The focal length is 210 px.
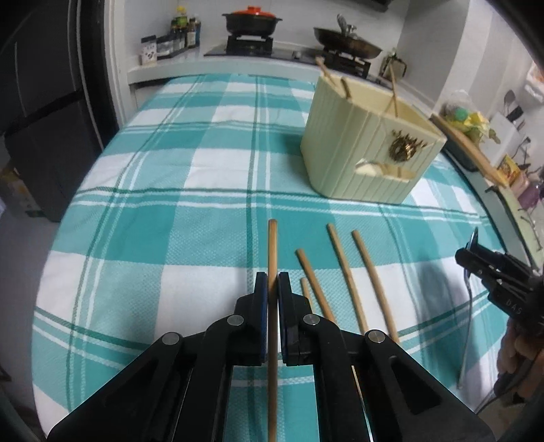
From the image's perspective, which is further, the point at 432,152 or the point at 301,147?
the point at 301,147

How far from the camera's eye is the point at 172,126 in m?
0.311

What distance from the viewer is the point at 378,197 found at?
254 millimetres

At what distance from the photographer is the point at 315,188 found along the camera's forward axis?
0.256 m

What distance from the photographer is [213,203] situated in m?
0.223

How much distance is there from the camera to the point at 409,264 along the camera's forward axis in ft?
0.692

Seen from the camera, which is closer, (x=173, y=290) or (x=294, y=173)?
(x=173, y=290)

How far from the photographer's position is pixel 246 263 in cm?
18.8

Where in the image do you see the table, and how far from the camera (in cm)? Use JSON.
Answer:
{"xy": [170, 191], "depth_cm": 22.5}

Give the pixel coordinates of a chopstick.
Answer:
(272, 252)

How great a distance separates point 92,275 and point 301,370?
0.701 feet

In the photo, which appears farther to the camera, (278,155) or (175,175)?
(278,155)

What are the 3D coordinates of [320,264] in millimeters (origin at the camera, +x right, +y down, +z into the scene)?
(49, 38, 198)

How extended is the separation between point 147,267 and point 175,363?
14.5cm

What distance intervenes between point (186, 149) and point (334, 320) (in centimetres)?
28.3

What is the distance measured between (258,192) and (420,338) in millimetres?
249

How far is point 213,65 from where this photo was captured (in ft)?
1.575

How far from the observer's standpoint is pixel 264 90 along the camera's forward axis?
0.455 m

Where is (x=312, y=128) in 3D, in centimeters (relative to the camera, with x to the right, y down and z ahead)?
(5.5, -12.5, 24.9)
